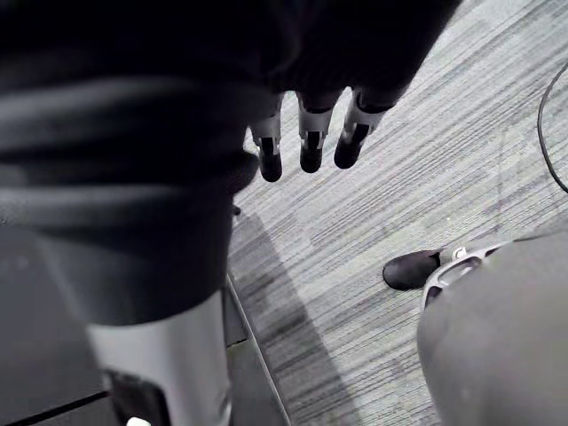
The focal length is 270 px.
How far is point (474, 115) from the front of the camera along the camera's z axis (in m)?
0.543

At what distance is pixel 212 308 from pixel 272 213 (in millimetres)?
642

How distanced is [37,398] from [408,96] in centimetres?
74.7

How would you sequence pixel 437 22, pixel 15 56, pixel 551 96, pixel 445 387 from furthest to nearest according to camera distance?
pixel 551 96
pixel 445 387
pixel 437 22
pixel 15 56

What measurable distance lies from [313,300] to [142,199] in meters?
0.626

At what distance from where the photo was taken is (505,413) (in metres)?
0.084

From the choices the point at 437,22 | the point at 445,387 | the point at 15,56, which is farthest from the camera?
the point at 445,387

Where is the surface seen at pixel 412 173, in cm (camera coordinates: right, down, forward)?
(29.4, -10.7, 57.9)

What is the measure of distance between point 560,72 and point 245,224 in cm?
73.6

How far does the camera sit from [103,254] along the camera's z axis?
0.177ft

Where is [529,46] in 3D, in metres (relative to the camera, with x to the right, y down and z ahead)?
(0.500, -0.348, 0.514)

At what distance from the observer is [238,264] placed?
74.7 cm

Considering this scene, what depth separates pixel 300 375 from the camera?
0.628 m

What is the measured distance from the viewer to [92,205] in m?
0.048

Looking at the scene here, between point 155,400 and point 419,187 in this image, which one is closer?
point 155,400

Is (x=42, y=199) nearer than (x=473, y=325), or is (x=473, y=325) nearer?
(x=42, y=199)

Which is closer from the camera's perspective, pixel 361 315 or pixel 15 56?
pixel 15 56

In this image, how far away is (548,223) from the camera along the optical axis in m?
0.470

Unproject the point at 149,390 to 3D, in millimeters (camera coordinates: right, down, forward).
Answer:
(-31, 42, 68)

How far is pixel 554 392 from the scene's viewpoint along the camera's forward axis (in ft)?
0.248

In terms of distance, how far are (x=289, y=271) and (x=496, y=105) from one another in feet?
1.819

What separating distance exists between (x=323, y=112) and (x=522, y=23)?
70.4 centimetres

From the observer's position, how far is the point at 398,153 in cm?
59.6
